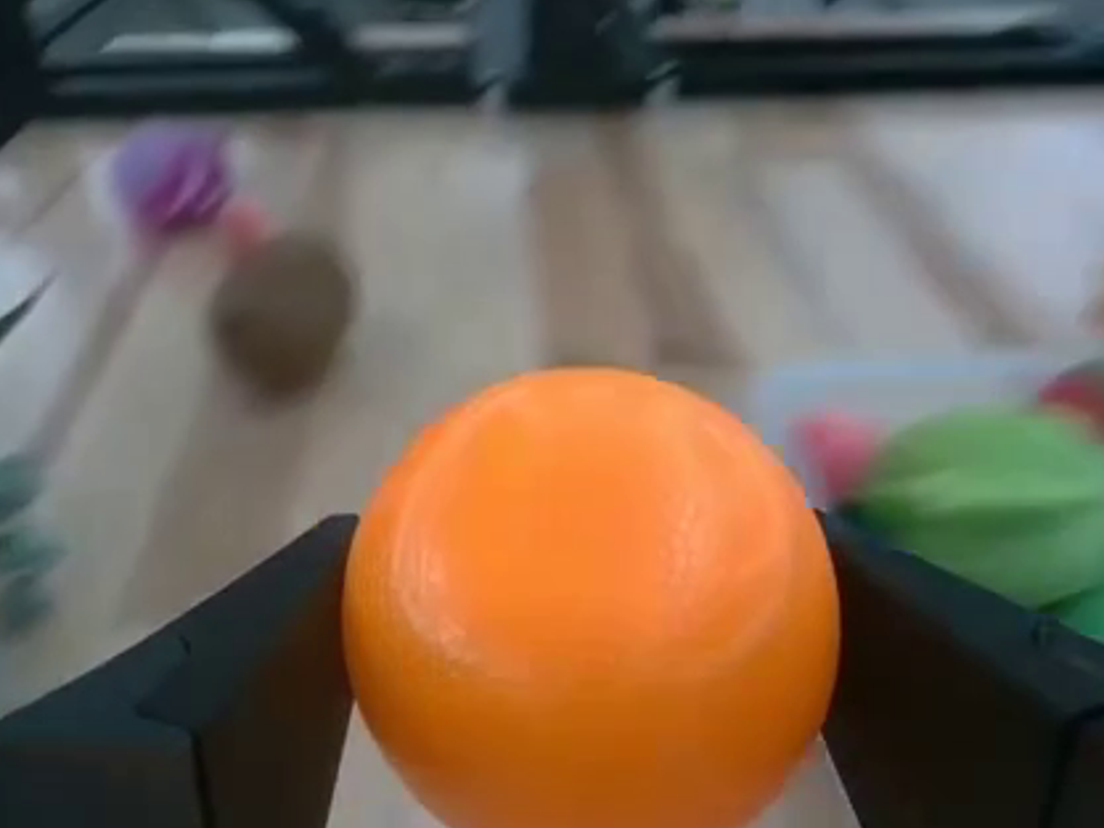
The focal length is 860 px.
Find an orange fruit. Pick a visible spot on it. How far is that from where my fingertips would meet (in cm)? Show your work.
Where the fingertips would meet: at (575, 544), depth ≈ 10.9 cm
Orange fruit: at (589, 617), depth ≈ 7.0 cm
Ahead = object depth - fingertip depth = 7.0 - 10.9 = -3.9 cm
Right of the fingertips ≈ -0.3 cm
Down from the fingertips ≈ -0.1 cm
Total distance = √(ahead² + right² + down²) = √((-3.9)² + (-0.3)² + (-0.1)²) = 3.9 cm
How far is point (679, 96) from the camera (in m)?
0.566
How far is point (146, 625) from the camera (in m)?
0.249
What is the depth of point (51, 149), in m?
0.528
